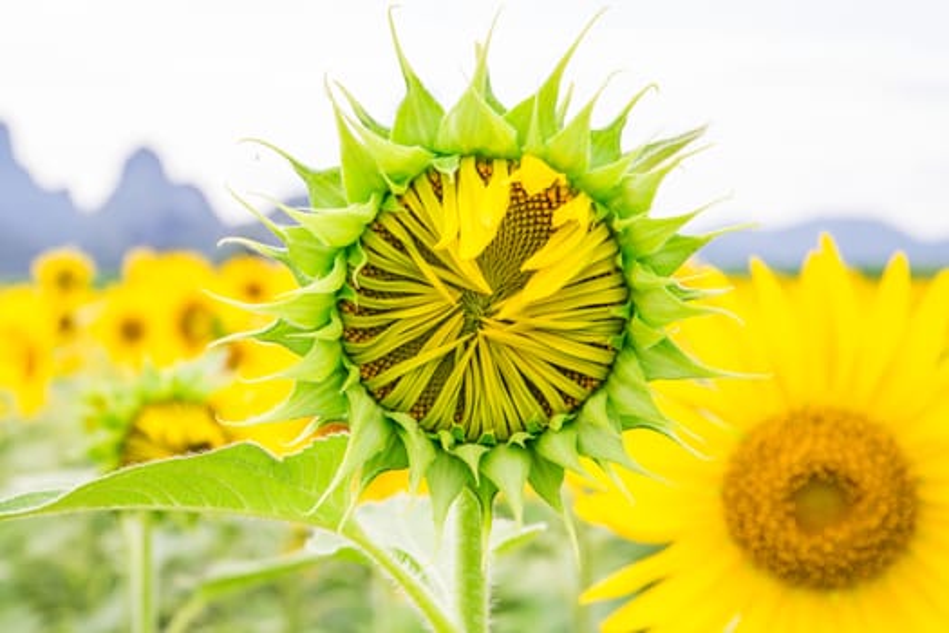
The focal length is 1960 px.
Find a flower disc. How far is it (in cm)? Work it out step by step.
Pixel: (474, 304)
Endpoints: (362, 366), (615, 243)
Apparent span = √((615 − 362)² + (366 − 243)²) = 281 px
True span ≈ 9.1 cm
Distance from the camera = focal length × true span ÷ apparent span = 1960 × 9.1 ÷ 281 = 63.5 cm
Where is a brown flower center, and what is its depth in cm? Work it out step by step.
Pixel: (821, 498)
Endpoints: (725, 474), (915, 521)
Apparent span = √((915 − 725)² + (521 − 474)²) = 196 px
True span ≈ 9.0 cm
Distance from the camera = focal length × true span ÷ apparent span = 1960 × 9.0 ÷ 196 = 90.0 cm
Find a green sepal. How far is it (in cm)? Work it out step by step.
Pixel: (414, 105)
Endpoints: (391, 13), (423, 145)
Apparent span = √((423 − 391)² + (145 − 13)²) = 136 px
True span ≈ 4.3 cm
Distance from the camera = focal length × true span ÷ apparent span = 1960 × 4.3 ÷ 136 = 62.0 cm
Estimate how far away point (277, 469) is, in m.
0.668
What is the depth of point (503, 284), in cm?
63.4
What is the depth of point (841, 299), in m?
0.899
